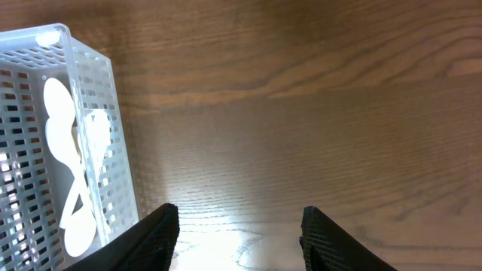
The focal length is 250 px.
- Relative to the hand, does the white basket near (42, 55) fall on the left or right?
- Left, as far as I can tell.
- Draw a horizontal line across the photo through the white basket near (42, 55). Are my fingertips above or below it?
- The fingertips appear below the white basket near (42, 55) in the photo.
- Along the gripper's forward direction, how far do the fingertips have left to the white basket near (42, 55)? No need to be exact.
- Looks like 8 in.
